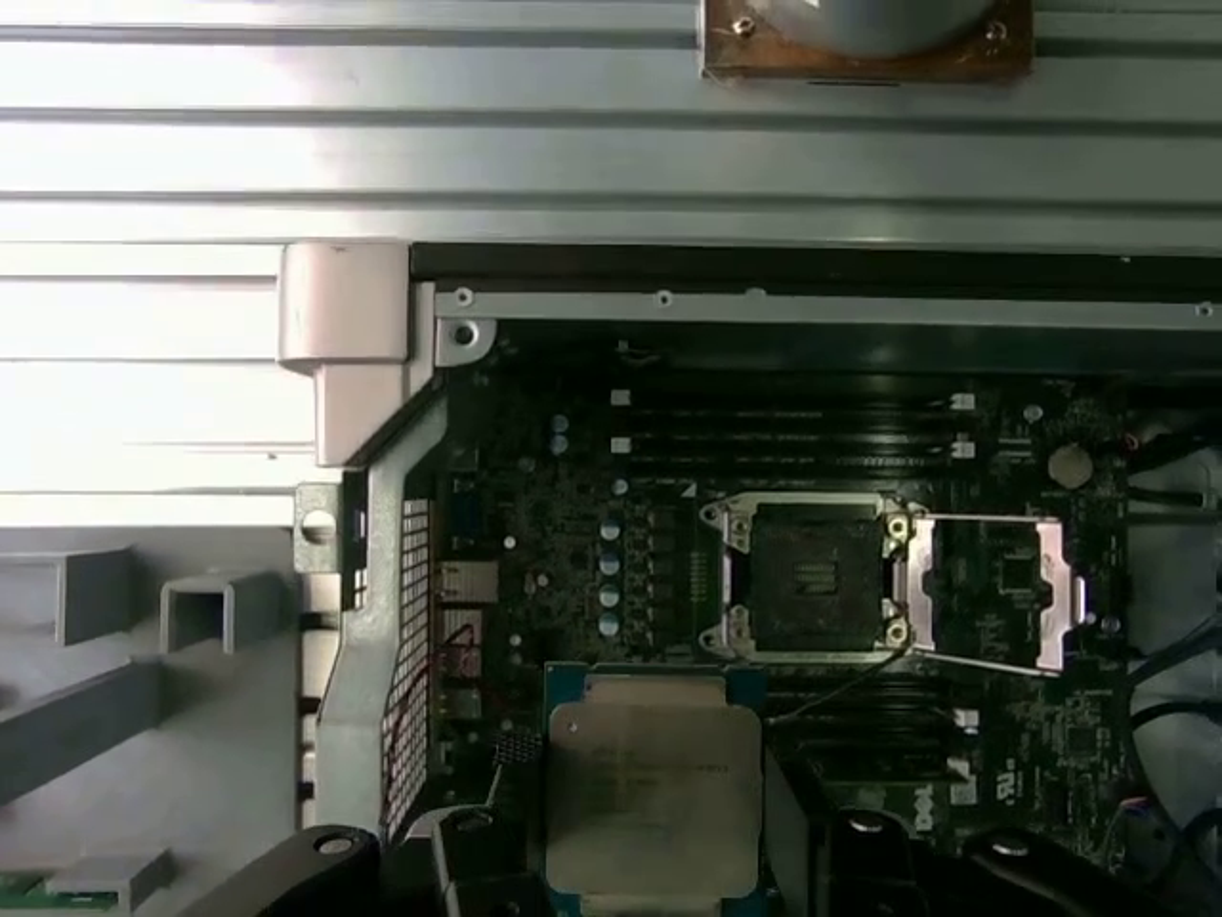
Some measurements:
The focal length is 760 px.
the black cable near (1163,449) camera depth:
0.35 m
